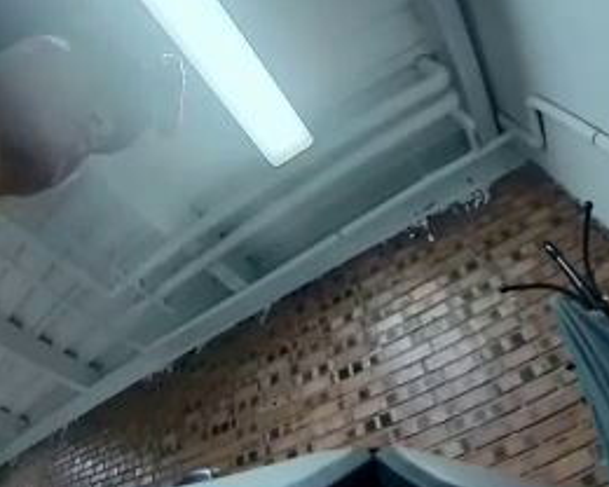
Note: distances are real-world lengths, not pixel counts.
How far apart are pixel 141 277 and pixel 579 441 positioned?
2.04m

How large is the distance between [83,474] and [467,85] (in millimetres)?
3207

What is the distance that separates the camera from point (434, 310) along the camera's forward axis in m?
1.26

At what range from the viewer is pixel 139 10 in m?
1.35

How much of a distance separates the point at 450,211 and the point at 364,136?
0.52 metres

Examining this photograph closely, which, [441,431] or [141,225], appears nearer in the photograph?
[441,431]

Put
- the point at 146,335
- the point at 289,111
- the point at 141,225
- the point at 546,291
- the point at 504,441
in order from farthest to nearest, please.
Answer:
the point at 146,335 → the point at 141,225 → the point at 289,111 → the point at 546,291 → the point at 504,441

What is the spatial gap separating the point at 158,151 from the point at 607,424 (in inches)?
77.73

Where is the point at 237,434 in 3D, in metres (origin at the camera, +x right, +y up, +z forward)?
(-0.316, -0.827, 1.441)

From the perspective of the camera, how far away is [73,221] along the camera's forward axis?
196.4 centimetres

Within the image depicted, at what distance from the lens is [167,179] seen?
1.87 m

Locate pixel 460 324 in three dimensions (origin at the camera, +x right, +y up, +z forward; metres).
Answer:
(0.551, -0.287, 1.154)

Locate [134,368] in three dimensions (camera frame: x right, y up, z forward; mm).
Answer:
(-1167, -816, 2259)

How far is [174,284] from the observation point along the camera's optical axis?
192.3 centimetres

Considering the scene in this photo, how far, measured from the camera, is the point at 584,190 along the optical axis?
1080mm

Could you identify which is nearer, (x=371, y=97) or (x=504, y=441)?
(x=504, y=441)

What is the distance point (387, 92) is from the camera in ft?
5.50

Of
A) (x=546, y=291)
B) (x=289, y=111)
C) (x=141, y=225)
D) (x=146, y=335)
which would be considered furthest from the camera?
(x=146, y=335)

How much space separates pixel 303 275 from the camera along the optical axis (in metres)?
1.79

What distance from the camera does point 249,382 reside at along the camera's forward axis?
159.5cm

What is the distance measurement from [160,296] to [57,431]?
6.235ft

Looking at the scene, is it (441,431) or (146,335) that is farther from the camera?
(146,335)

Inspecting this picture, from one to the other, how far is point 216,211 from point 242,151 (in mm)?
352
